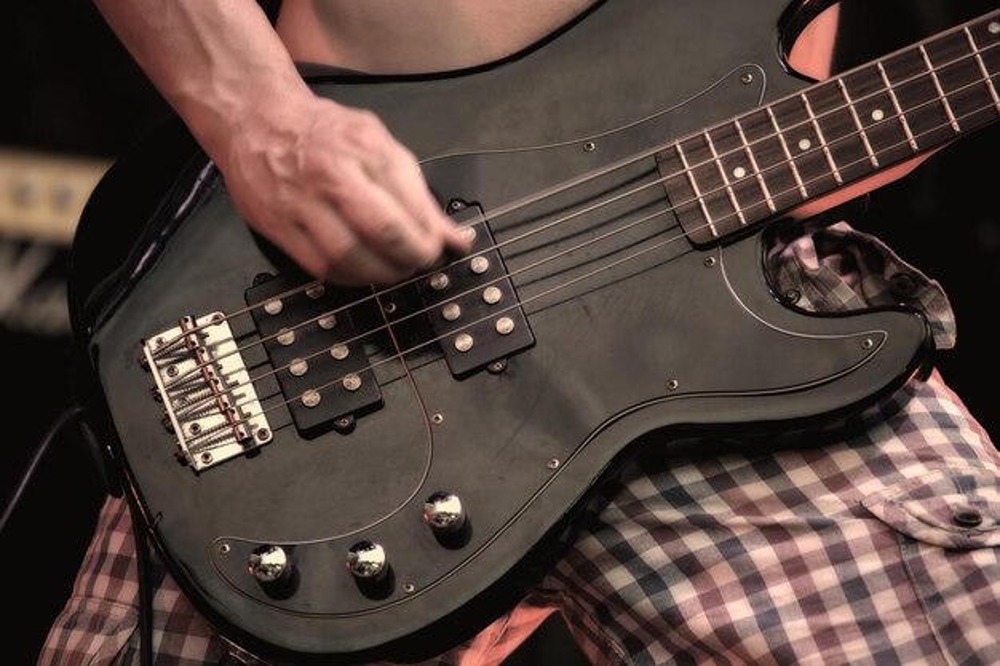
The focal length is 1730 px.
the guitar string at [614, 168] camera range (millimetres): 993
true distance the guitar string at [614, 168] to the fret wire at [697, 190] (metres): 0.049
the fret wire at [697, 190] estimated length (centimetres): 5.8
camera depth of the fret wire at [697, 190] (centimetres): 98.6
